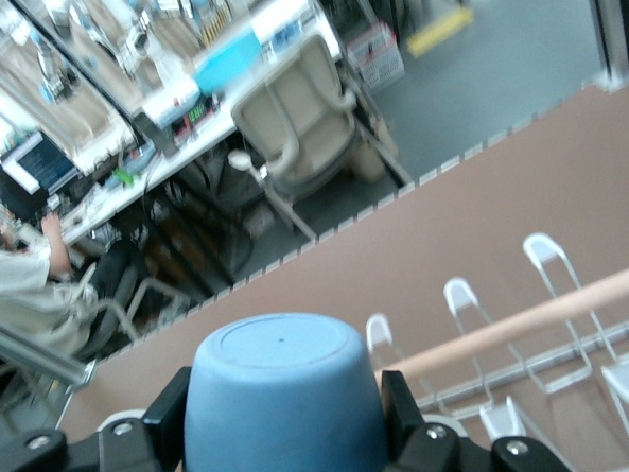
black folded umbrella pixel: no black folded umbrella in this image
